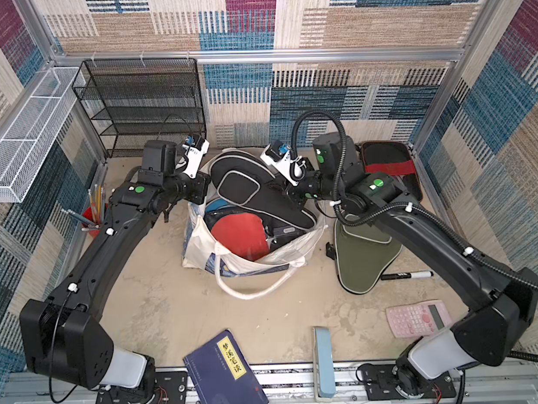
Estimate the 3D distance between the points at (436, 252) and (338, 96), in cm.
74.9
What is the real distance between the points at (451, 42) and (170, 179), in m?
0.900
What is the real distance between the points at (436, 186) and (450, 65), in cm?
40.6
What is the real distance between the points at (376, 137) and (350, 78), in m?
0.302
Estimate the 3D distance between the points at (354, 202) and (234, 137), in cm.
76.2
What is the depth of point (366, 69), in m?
1.029
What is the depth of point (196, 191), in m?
0.716
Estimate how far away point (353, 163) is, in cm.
56.6
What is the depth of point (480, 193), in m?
0.942
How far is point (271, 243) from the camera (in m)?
0.902
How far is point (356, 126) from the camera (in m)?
1.207
